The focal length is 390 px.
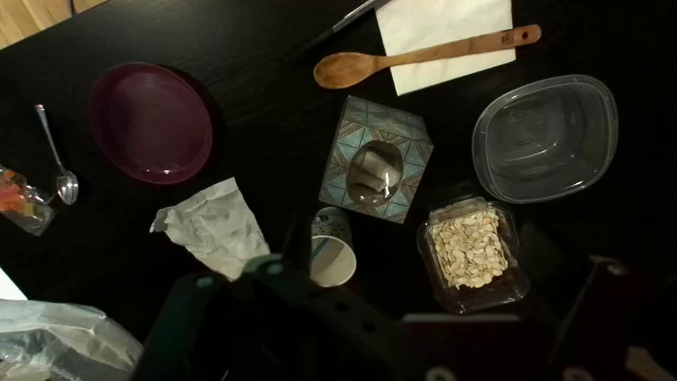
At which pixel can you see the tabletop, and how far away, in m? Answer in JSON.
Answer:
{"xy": [264, 132], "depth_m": 0.593}

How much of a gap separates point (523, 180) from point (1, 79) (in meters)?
0.79

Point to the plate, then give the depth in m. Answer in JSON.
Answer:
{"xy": [151, 124], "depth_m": 0.597}

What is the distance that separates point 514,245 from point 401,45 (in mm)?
347

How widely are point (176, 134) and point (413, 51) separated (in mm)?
374

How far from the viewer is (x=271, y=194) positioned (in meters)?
0.64

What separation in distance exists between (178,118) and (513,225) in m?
0.54

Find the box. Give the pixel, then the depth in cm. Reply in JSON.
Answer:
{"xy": [371, 130], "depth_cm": 44.9}

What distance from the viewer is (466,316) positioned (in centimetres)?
66.2

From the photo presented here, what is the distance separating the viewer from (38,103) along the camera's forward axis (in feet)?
1.96

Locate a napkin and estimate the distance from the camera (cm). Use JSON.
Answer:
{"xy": [449, 76], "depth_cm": 54.0}

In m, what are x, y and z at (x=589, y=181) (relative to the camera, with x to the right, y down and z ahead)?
(0.322, -0.014, 0.504)

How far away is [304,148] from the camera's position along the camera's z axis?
600 mm

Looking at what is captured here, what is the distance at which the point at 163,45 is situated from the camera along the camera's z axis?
1.802 ft

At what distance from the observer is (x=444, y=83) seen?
54.4 cm

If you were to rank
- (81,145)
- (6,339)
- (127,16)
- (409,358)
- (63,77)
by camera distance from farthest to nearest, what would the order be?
(81,145)
(63,77)
(127,16)
(6,339)
(409,358)

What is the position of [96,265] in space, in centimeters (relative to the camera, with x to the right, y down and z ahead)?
(-45.9, 13.7, 72.8)

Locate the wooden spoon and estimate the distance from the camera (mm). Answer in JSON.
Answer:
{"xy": [422, 54], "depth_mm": 528}

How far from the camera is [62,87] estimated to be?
0.58 metres

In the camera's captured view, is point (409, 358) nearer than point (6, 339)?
Yes

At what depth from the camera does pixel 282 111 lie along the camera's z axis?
57.7 centimetres

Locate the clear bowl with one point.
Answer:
(548, 140)
